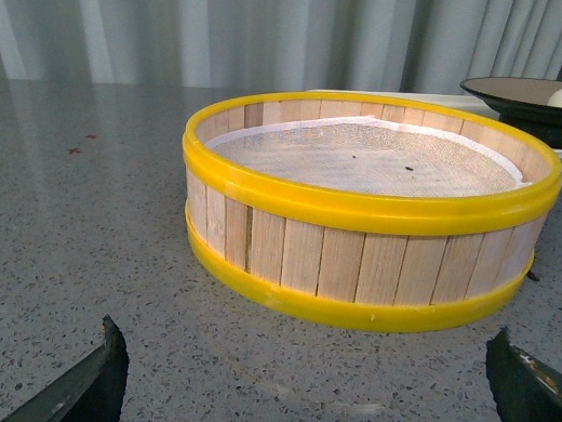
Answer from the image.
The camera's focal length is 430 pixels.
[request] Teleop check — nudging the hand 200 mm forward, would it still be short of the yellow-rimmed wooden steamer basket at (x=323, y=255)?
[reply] no
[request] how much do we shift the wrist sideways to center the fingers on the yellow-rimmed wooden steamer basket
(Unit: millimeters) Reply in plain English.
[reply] Just about 17 mm to the right.
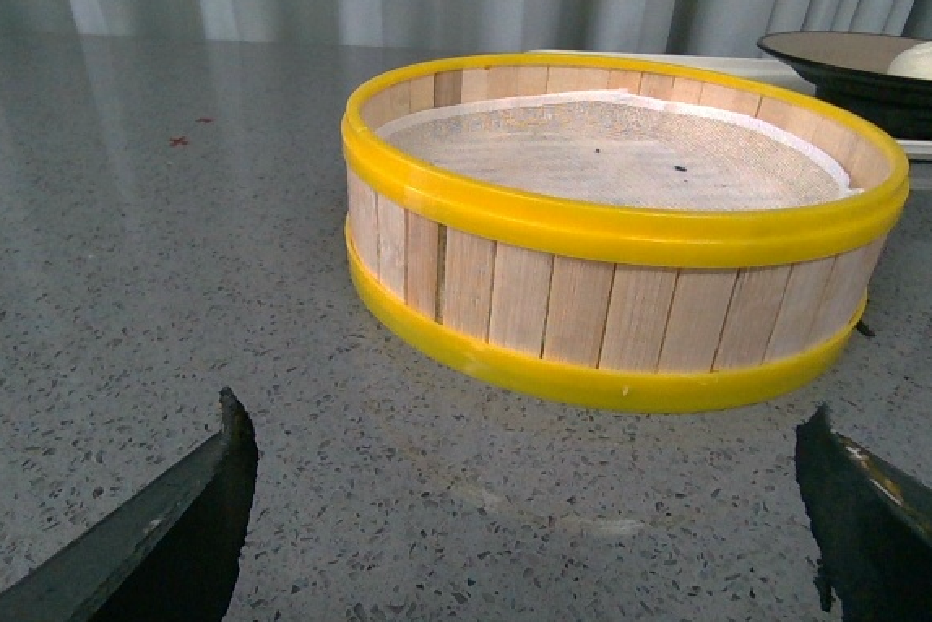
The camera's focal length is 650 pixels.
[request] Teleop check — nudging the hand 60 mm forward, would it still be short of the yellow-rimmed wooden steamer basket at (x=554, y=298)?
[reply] yes
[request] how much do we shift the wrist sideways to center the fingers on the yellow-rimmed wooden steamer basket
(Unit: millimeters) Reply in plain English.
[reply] Just about 18 mm to the right.
